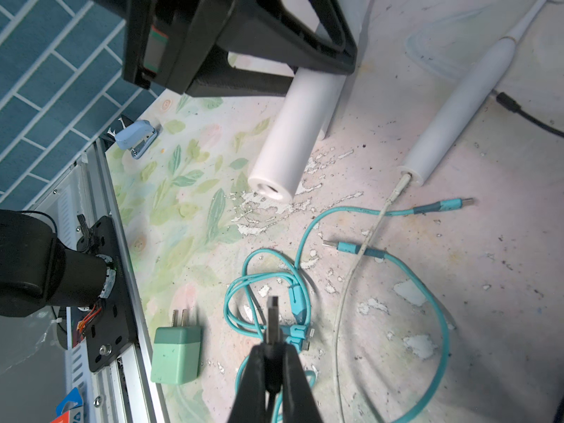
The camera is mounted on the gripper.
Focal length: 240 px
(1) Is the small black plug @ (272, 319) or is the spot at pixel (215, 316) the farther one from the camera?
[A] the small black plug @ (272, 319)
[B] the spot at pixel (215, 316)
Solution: B
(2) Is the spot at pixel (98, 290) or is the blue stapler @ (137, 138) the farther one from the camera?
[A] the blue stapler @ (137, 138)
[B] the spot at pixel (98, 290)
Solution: A
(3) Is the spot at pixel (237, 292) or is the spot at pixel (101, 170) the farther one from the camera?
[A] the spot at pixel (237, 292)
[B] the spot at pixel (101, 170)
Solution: B
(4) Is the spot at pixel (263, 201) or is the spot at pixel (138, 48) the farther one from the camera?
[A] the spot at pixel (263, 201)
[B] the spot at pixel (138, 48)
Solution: A
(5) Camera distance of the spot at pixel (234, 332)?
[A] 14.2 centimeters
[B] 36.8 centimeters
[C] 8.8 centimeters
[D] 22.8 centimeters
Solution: D
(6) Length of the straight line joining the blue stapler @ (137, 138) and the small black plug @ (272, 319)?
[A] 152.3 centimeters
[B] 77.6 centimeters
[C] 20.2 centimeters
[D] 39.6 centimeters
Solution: D
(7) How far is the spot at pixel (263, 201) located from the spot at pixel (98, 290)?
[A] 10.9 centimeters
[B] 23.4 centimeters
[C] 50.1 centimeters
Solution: B
